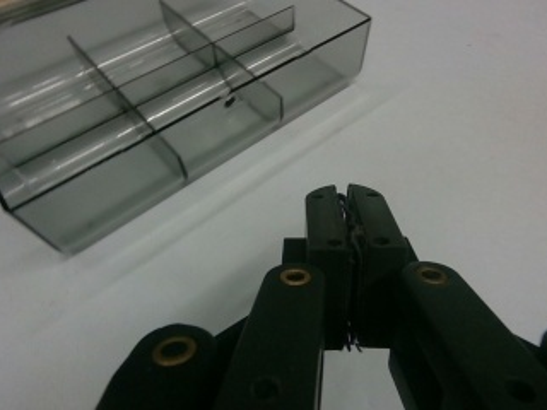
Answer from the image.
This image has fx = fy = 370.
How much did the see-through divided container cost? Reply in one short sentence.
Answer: The photo can't tell me what it cost.
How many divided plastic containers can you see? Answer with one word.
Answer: One
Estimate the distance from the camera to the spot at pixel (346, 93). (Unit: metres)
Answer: 0.225 meters
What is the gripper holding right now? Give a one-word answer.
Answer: Nothing
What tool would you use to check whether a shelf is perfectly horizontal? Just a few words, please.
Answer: A spirit level
